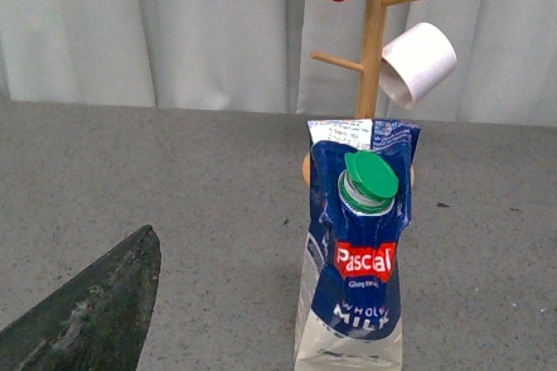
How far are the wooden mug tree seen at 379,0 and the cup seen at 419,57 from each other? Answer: ~7.4 cm.
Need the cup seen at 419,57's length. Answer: ~8.9 cm.
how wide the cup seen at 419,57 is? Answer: ~6.2 cm.
